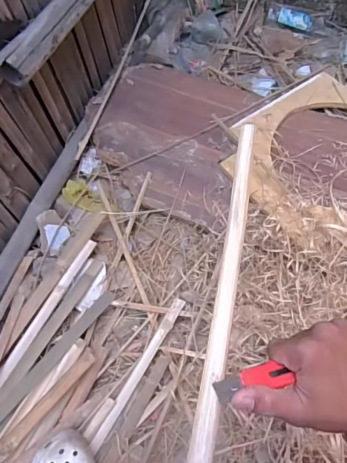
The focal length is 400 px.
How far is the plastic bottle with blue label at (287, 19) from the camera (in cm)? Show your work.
Endpoints: (268, 11), (313, 26)
Physical span ≈ 14.8 cm
Span in pixels = sqrt((313 - 268)^2 + (26 - 11)^2) = 47 px
Distance from the camera = focal length * physical span / span in pixels = 400 * 14.8 / 47 = 126.0 cm
